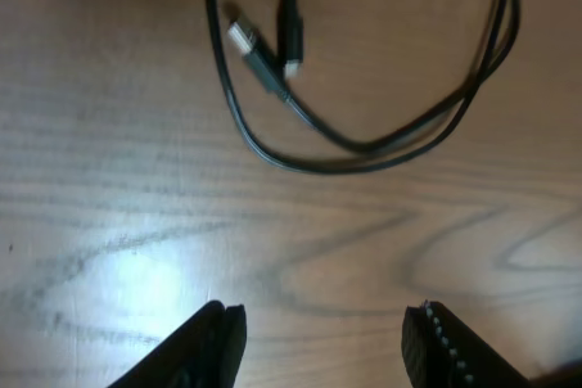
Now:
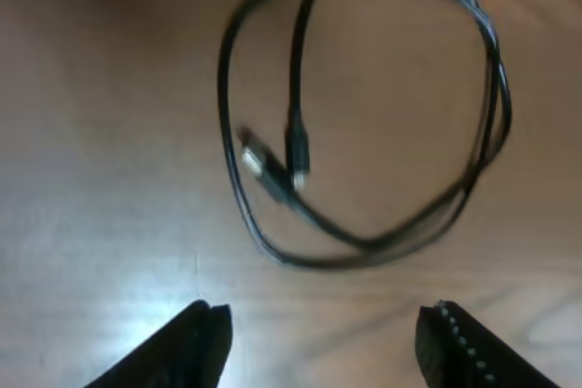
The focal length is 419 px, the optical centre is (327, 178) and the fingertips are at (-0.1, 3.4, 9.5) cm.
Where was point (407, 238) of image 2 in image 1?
[402, 145]
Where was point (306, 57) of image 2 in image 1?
out of view
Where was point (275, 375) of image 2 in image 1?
[260, 278]
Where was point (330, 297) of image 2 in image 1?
[319, 201]
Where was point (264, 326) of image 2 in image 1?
[250, 227]
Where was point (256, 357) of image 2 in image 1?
[241, 259]
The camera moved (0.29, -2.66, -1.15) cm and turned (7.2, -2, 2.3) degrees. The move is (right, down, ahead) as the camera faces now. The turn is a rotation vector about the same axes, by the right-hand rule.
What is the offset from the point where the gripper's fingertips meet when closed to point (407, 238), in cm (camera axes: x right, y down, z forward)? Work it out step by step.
In image 1: (402, 145)
Lens distortion: small
Without the rotation = (402, 145) rotated by (-7.2, 2, -2.3) degrees = (417, 194)
Disparity in y = 194 - 238 = -44 px
Pixels from centre = 194 - 178 = 16 px
Depth = (focal length * move down - pixels from centre * move ahead) / disparity = (419 * (-2.66) - 16 * (-1.15)) / (-44) = (-1114.54 - (-18.4)) / (-44) = -1096.14 / (-44) = 24.9 cm
Right of the camera = (x - centre x) * depth / focal length = (407 - 327) * 24.9 / 419 = 4.8 cm
Down from the camera = (y - centre y) * depth / focal length = (238 - 178) * 24.9 / 419 = 3.6 cm
Offset = (right, down, depth) - fingertips = (4.8, 3.6, 24.9) - (-0.1, 3.4, 9.5) = (4.9, 0.2, 15.4) cm
Between the fingers? no
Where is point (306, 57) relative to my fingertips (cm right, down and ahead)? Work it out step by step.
In image 1: out of view, so can't triangulate
Estimated depth: about 20.5 cm
Right of the camera = (x - centre x) * depth / focal length = (306 - 327) * 20.5 / 419 = -1.0 cm
Down from the camera = (y - centre y) * depth / focal length = (57 - 178) * 20.5 / 419 = -5.9 cm
Offset = (right, down, depth) - fingertips = (-1.0, -5.9, 20.5) - (-0.1, 3.4, 9.5) = (-0.9, -9.3, 11.0) cm
Between the fingers? no
